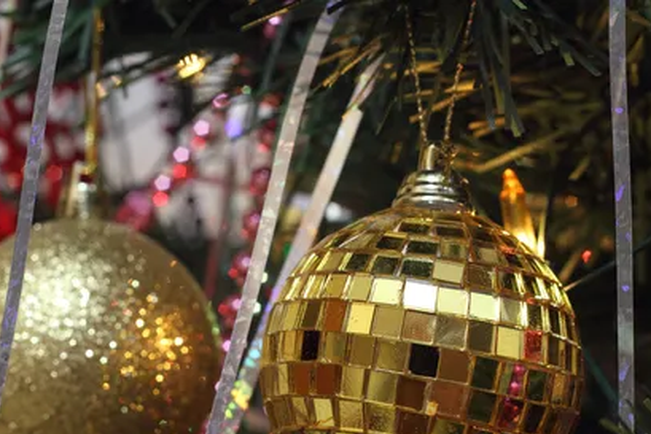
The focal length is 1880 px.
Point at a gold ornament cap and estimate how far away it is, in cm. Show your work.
Position in the image: (435, 185)
Opposite edges: (414, 172), (475, 207)
Span in the image = √((475 - 414)² + (207 - 172)²) = 70 px
Actual span ≈ 1.3 cm
Distance = focal length · actual span / span in the image = 1880 · 1.3 / 70 = 34.9 cm
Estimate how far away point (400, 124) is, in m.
0.407
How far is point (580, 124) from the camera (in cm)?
40.2
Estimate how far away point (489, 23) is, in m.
0.353
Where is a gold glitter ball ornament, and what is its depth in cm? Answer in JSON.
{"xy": [424, 361], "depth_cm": 32.2}
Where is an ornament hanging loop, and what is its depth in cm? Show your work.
Position in the image: (88, 170)
Opposite edges: (81, 218), (99, 8)
Span in the image = √((99 - 81)² + (218 - 8)²) = 211 px
Actual span ≈ 5.0 cm
Distance = focal length · actual span / span in the image = 1880 · 5.0 / 211 = 44.5 cm
